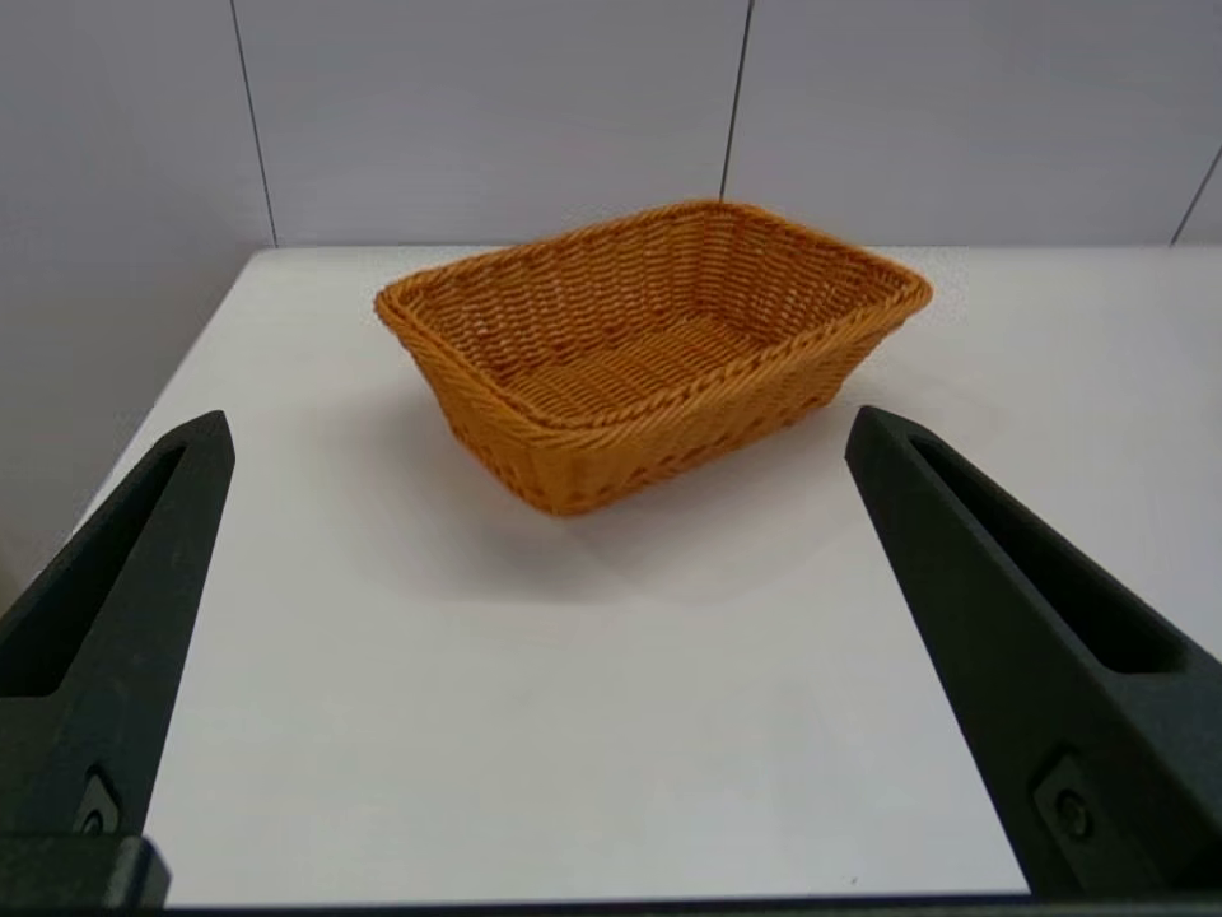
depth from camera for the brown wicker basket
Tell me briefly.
It's roughly 0.557 metres from the lens.
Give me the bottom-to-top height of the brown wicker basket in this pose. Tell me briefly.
It's 0.087 metres tall.
